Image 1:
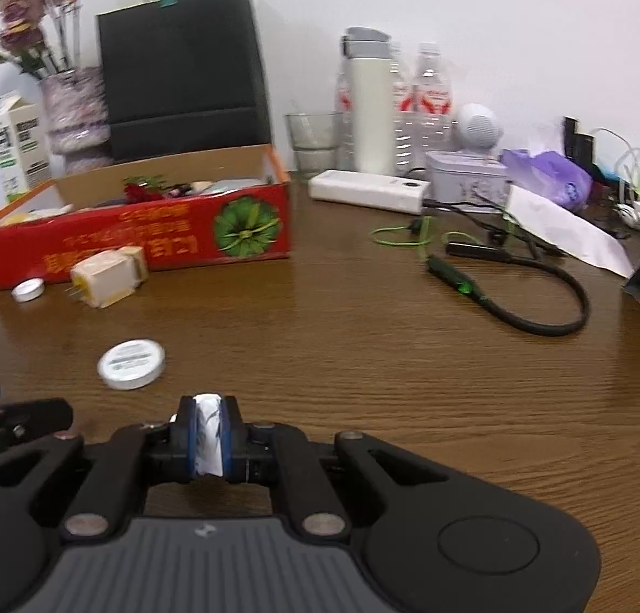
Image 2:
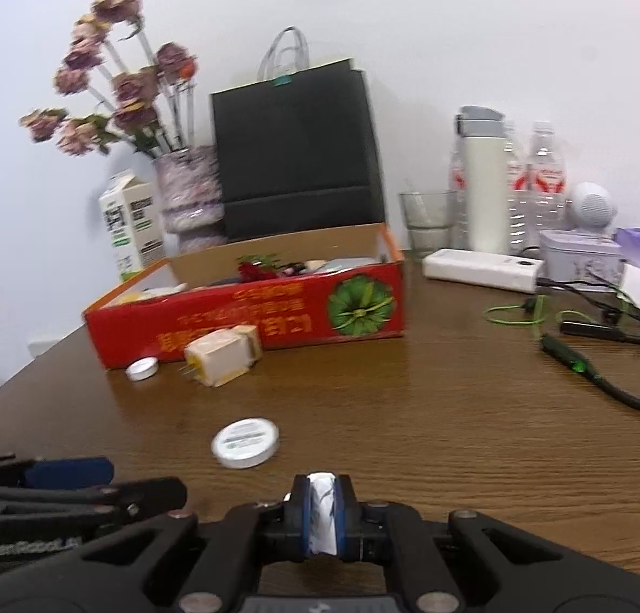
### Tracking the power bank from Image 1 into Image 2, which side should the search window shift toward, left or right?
right

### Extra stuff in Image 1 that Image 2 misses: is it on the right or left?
right

